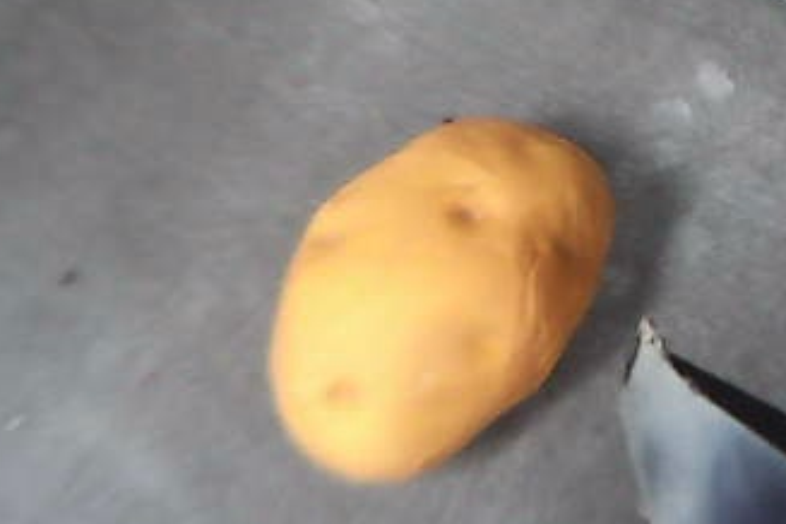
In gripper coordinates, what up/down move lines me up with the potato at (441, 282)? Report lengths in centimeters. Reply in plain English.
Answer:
It's 3.8 cm down.
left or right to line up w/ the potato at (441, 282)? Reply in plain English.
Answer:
Right, I think.
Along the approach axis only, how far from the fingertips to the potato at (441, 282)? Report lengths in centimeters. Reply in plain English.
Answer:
9.3 cm from the fingertips.
